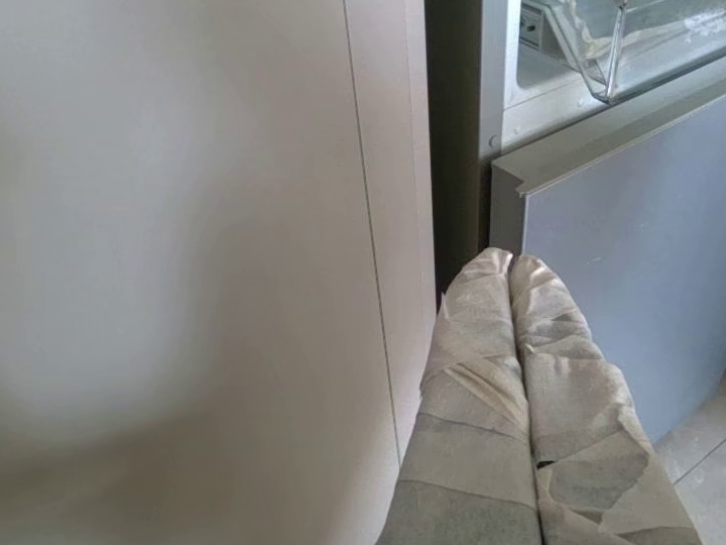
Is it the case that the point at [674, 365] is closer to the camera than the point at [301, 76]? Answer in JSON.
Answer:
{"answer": false}
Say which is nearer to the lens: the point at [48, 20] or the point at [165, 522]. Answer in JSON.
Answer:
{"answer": "point at [48, 20]"}
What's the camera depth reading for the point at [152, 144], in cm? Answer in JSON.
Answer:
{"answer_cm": 43.1}
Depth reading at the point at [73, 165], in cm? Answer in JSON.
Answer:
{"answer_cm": 41.0}
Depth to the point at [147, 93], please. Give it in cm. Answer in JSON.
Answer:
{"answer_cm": 41.1}
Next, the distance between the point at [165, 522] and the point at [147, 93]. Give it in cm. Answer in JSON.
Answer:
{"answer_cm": 40.9}
